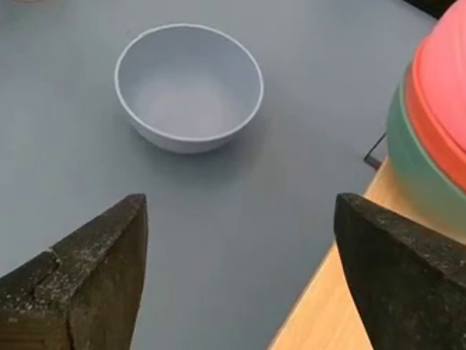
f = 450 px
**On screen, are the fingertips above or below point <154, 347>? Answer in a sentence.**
In the image, the fingertips are above point <154, 347>.

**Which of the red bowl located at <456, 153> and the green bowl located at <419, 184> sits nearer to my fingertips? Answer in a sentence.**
For the red bowl located at <456, 153> versus the green bowl located at <419, 184>, the item nearer the tool tip is the red bowl.

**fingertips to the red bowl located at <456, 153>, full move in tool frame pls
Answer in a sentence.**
Move 13.7 cm to the right, 4.2 cm down and 14.5 cm forward.

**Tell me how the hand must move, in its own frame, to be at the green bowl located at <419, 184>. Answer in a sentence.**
Move 13.6 cm to the right, 7.8 cm down and 17.9 cm forward.

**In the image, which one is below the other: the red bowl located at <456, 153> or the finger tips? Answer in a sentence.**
The finger tips appear below the red bowl located at <456, 153> in the image.

